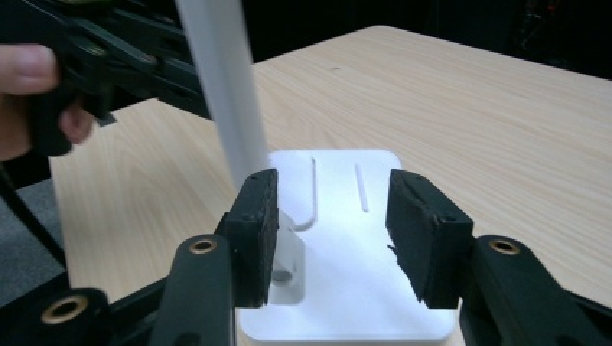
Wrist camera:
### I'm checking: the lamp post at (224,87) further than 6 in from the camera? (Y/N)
N

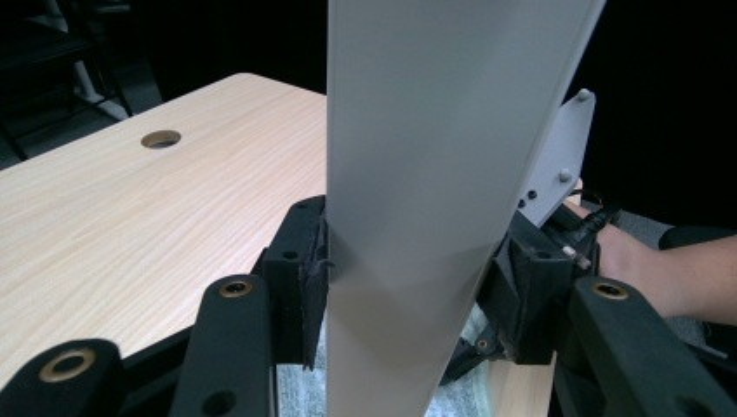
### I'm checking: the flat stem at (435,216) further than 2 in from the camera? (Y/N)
Y

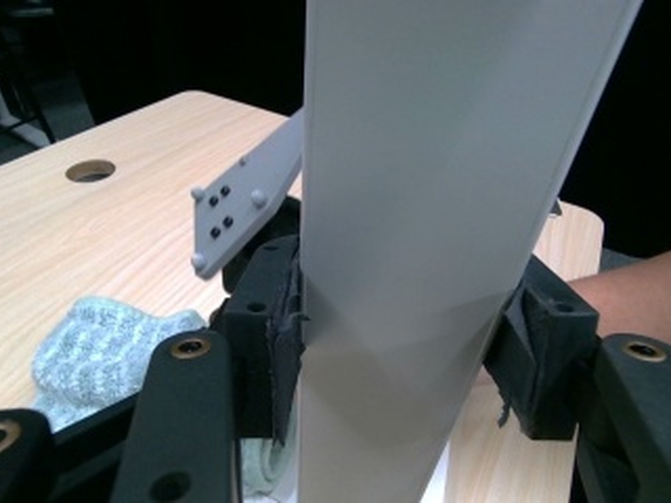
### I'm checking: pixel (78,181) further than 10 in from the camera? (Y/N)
Y

